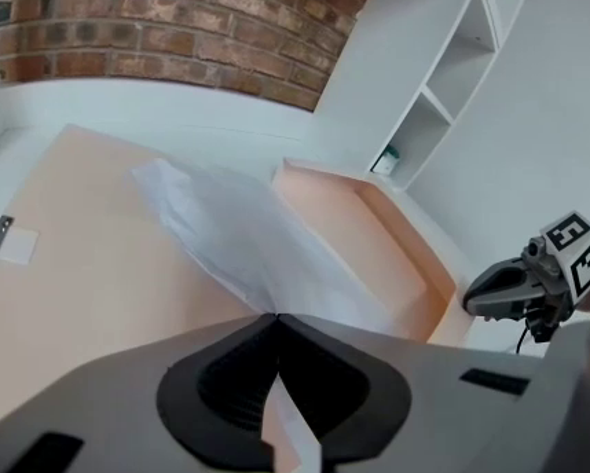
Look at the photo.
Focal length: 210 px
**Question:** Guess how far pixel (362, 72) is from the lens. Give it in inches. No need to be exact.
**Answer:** 14 in

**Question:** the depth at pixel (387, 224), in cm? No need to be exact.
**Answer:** 37 cm

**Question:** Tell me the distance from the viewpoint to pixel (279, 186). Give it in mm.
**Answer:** 324 mm

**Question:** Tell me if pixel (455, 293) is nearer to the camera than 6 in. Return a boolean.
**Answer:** false

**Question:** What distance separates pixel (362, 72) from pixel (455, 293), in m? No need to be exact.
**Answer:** 0.45 m

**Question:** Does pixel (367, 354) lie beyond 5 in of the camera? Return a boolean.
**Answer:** false

